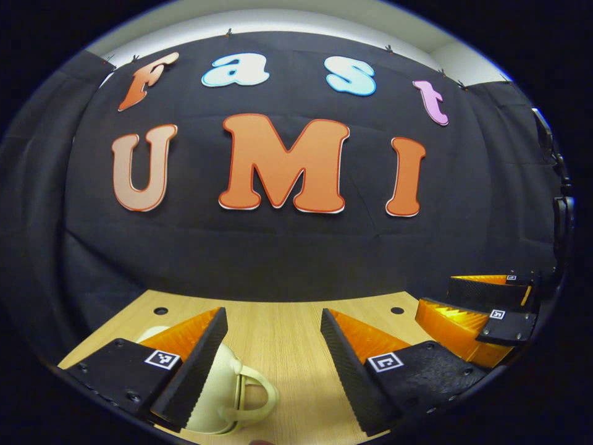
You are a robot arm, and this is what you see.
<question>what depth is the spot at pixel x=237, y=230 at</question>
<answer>Somewhere near 62.6 centimetres.</answer>
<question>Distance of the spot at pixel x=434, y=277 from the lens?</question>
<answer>It's roughly 76.5 centimetres from the lens.</answer>
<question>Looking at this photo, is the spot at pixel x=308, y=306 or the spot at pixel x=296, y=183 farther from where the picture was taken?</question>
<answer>the spot at pixel x=308, y=306</answer>
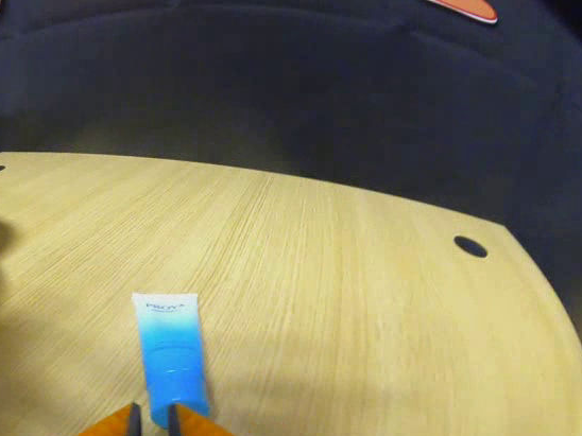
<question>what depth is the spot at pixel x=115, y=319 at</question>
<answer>Somewhere near 22.0 centimetres.</answer>
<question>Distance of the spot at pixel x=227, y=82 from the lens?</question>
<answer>It's roughly 47.6 centimetres from the lens.</answer>
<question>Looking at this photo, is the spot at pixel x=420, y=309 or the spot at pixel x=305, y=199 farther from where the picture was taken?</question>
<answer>the spot at pixel x=305, y=199</answer>
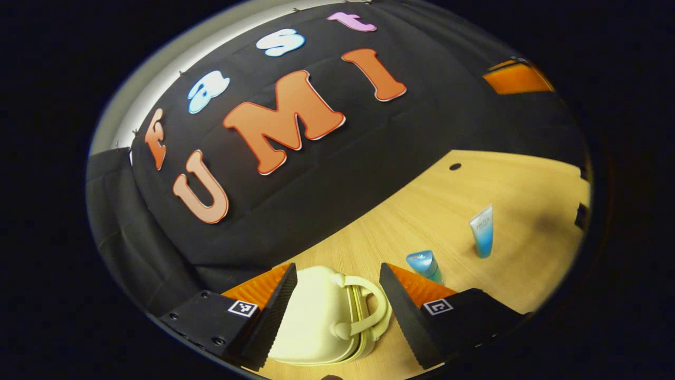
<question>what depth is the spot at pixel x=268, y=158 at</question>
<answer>Somewhere near 60.2 centimetres.</answer>
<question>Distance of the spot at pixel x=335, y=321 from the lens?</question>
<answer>It's roughly 21.5 centimetres from the lens.</answer>
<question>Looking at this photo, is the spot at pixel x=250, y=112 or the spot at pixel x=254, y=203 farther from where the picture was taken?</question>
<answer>the spot at pixel x=254, y=203</answer>
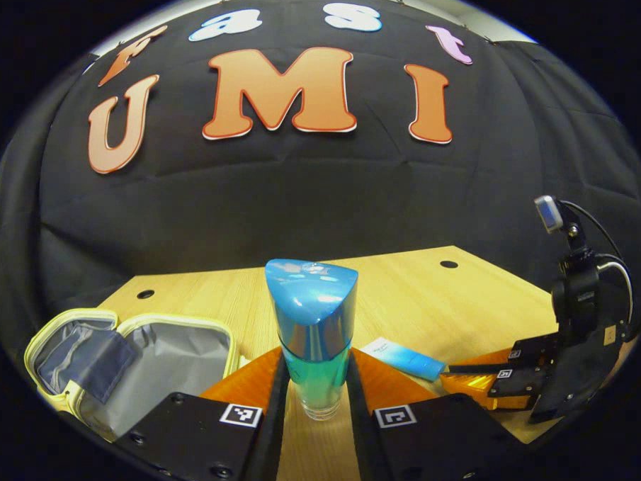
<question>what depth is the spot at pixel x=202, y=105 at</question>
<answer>Somewhere near 43.3 centimetres.</answer>
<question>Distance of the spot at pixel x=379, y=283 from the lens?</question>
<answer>It's roughly 55.4 centimetres from the lens.</answer>
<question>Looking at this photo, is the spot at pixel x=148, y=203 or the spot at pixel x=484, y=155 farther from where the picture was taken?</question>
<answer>the spot at pixel x=484, y=155</answer>
